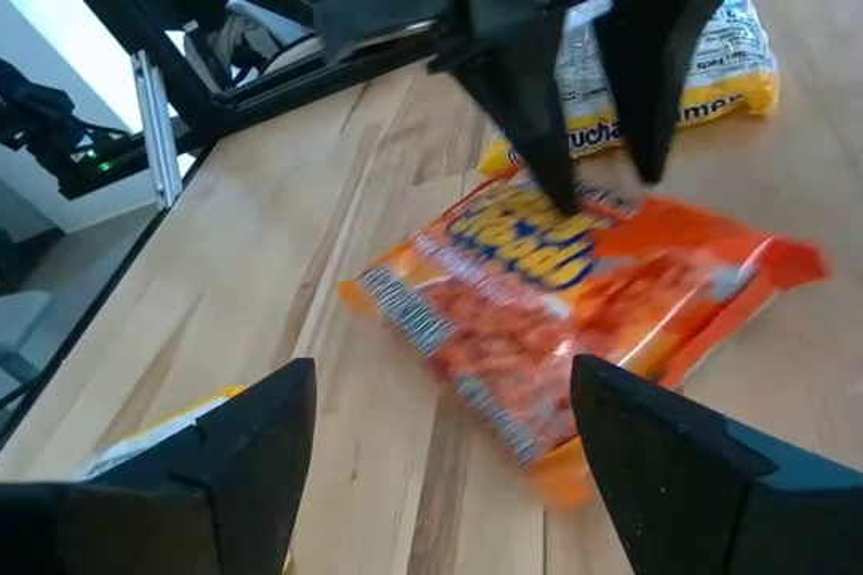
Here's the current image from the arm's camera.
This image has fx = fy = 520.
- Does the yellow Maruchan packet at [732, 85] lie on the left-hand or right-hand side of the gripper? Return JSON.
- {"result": "right"}
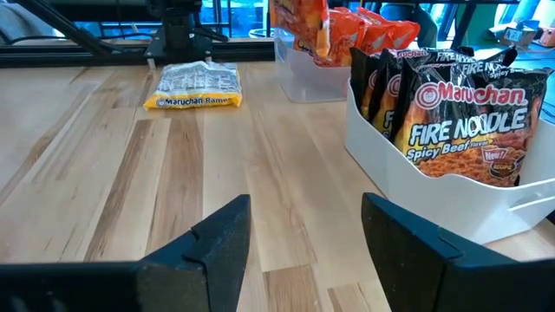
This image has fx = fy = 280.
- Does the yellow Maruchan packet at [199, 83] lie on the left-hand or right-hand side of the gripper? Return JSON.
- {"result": "left"}
